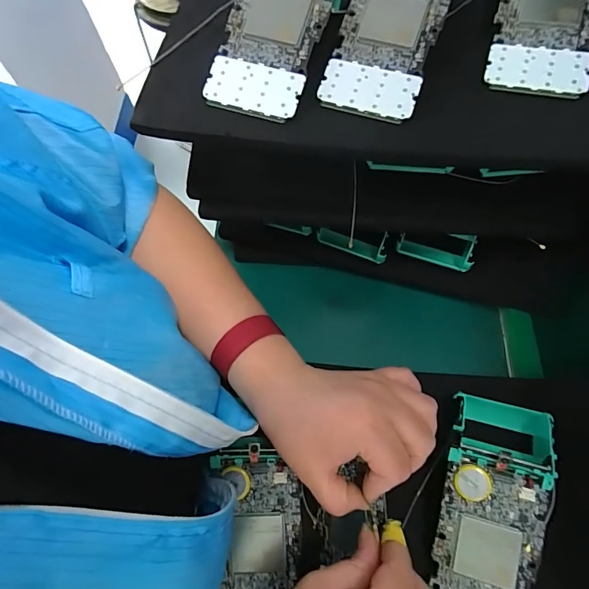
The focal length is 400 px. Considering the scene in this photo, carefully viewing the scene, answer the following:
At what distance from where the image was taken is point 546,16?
29.3cm

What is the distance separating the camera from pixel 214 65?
11.06 inches

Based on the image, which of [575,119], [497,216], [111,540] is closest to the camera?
[111,540]

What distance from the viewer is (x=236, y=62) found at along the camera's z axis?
281mm

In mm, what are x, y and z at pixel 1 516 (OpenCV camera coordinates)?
(-119, 90, 159)

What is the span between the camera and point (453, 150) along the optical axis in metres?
0.261

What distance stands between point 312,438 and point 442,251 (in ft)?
0.772

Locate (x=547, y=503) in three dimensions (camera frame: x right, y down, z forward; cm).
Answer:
(17.5, 14.5, 27.8)

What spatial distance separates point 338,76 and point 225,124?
0.087 meters

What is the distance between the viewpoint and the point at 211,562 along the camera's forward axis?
20.0 centimetres

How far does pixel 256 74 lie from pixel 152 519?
27.5 centimetres

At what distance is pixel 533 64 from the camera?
28.5cm

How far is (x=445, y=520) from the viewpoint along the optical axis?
294 mm

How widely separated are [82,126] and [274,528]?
12.64 inches

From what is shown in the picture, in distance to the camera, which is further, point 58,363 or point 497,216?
point 497,216

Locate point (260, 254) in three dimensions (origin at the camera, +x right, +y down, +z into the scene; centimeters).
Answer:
(-3.7, -4.2, 43.1)

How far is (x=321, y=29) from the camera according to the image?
284 mm

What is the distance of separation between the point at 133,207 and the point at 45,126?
7.7cm

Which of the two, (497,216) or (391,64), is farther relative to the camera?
(497,216)

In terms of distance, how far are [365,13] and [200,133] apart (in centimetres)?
14.7

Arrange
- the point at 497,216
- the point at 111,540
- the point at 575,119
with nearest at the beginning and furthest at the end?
the point at 111,540 → the point at 575,119 → the point at 497,216

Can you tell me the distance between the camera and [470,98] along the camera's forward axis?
28.8 cm
